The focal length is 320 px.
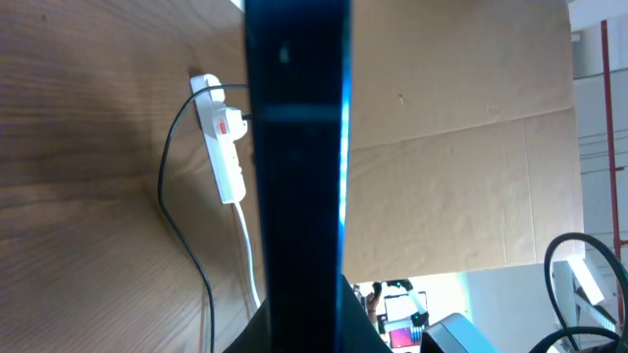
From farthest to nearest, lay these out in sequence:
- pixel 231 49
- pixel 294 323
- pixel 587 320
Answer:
pixel 587 320 > pixel 231 49 > pixel 294 323

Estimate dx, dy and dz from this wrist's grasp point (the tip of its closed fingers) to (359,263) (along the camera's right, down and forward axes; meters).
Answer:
(0.132, 0.231, 0.879)

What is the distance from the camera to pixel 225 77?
0.631m

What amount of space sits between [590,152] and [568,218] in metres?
2.376

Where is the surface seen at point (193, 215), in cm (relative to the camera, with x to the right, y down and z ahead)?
(-16.8, 5.2, 43.4)

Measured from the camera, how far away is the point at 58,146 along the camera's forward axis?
255 mm

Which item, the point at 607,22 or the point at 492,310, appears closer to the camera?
the point at 607,22

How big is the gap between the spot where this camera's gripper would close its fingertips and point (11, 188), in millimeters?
242

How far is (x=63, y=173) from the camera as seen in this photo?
255 mm

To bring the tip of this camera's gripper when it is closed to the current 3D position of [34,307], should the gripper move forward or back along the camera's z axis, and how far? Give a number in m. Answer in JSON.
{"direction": "forward", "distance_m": 0.123}

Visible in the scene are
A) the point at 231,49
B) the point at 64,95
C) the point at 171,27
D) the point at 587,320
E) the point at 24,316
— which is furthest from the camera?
the point at 587,320

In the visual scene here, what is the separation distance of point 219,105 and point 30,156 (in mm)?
287

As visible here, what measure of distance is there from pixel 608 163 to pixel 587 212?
43.2cm

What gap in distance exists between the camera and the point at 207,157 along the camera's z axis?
1.635 feet

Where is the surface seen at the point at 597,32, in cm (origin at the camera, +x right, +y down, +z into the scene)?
(223.5, -114.9, 251.9)

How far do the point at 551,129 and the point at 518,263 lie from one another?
37.2cm

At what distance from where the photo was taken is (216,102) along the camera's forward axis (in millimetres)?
495

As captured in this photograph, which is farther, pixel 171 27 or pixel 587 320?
pixel 587 320

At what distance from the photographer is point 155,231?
0.353 m

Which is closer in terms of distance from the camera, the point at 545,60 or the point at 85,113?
the point at 85,113

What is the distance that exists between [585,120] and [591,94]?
7.98 inches

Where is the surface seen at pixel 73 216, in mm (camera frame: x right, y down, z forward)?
(-199, 32, 258)

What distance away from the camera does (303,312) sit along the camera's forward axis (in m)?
0.060

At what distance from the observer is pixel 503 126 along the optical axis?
0.830 metres

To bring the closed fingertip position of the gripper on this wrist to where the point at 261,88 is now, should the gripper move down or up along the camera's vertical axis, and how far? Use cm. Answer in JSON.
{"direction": "up", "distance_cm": 4.7}

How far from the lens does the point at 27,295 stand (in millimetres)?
215

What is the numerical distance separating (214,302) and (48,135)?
294 mm
